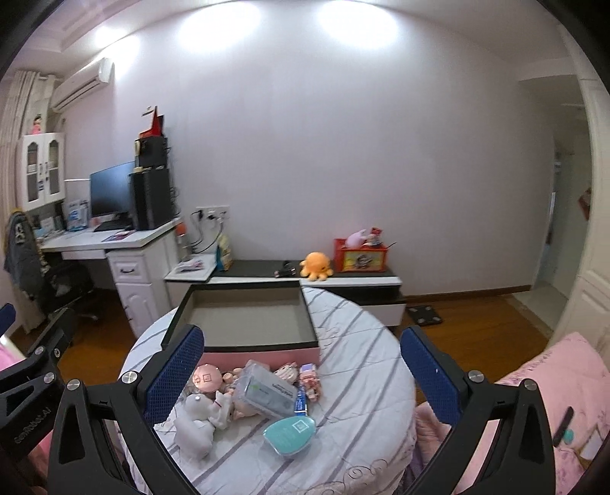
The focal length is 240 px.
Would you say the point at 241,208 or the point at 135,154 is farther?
the point at 241,208

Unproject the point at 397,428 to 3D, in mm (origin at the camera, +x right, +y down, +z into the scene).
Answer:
(139, 242, 256)

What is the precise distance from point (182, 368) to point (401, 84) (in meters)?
1.941

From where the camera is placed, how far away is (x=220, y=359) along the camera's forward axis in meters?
0.358

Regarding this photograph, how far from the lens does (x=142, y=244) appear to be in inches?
41.87

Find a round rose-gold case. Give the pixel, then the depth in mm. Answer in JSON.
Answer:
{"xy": [207, 379], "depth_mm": 293}

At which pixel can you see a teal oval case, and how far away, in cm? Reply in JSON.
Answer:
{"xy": [290, 434], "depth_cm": 23.4}

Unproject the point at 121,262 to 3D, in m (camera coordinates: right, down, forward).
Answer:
(-1.025, 0.006, 1.062)

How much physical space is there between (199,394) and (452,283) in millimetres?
2209

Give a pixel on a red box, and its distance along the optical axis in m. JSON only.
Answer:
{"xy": [362, 255], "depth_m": 1.468}

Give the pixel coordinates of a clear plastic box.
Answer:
(267, 392)

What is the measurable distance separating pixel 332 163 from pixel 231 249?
923 mm

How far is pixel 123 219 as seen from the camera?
139.1 cm

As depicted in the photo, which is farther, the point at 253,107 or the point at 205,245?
the point at 205,245

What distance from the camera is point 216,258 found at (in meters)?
1.513

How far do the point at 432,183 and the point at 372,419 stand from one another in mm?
1743

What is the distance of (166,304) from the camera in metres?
1.310

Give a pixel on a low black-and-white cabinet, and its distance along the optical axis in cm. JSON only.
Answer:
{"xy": [343, 282], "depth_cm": 137.1}

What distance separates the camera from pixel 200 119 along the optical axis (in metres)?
1.288

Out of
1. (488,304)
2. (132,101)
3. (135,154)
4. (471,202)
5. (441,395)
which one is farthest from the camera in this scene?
(488,304)

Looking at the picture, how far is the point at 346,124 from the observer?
1366 millimetres

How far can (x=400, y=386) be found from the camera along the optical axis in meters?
0.332
